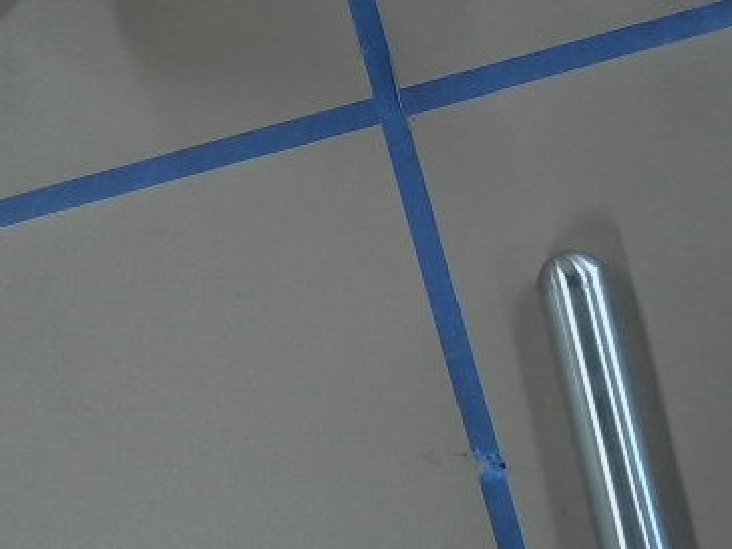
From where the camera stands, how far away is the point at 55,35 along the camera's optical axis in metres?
0.351

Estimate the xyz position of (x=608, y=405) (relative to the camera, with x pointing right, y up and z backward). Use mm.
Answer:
(85, -46, -324)

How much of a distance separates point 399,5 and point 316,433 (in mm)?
159

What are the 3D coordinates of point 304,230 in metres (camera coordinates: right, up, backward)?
(-0.022, 0.016, -0.345)

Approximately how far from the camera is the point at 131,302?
1.157 feet

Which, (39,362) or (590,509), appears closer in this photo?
(590,509)

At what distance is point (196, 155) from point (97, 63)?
1.93 inches

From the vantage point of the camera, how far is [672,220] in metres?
0.331

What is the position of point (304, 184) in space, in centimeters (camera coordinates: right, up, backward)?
(-2.2, 3.3, -34.4)

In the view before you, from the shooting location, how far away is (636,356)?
1.096ft

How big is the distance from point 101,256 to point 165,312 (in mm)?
31

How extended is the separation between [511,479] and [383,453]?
0.048 meters

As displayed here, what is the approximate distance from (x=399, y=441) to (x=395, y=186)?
0.094m

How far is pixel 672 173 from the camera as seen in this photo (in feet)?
1.084

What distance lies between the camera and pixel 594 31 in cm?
33.1

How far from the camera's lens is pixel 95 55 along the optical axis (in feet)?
1.147

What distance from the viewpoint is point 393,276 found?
13.48 inches

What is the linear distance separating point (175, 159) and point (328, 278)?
7.0 centimetres

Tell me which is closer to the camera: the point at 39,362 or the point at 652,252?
the point at 652,252

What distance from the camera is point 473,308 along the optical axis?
340 millimetres
